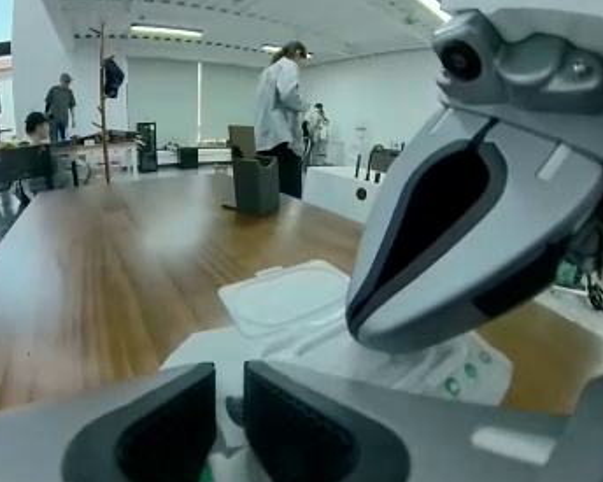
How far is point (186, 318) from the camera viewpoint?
0.661 ft

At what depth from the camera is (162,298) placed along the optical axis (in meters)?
0.216

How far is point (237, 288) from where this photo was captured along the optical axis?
0.252 m

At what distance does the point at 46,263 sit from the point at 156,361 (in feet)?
0.709

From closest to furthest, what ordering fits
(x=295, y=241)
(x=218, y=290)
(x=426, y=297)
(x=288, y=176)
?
(x=426, y=297), (x=218, y=290), (x=295, y=241), (x=288, y=176)

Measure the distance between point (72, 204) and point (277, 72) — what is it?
1531mm

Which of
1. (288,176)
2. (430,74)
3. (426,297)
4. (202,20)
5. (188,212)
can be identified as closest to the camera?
(426,297)

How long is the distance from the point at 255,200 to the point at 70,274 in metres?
0.322

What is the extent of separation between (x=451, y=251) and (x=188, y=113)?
17.931ft

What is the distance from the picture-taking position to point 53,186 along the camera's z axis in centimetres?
82.3

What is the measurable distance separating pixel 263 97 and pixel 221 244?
1573 millimetres

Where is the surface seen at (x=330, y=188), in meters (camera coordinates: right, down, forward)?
(0.274, -0.477, 2.463)

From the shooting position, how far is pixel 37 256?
0.733 feet

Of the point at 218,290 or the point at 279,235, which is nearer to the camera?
the point at 218,290

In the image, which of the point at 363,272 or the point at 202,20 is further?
the point at 202,20

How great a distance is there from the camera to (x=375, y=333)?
10.0cm

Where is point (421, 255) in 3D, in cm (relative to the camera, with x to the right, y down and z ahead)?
(4.3, 0.5, 9.7)

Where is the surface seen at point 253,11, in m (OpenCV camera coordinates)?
(-0.495, -3.495, 3.208)

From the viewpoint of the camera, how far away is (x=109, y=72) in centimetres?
130.7

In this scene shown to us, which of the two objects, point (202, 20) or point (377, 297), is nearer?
point (377, 297)

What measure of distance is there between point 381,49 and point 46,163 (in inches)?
211.97

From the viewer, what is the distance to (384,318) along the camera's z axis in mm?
98

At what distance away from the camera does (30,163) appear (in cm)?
71.5
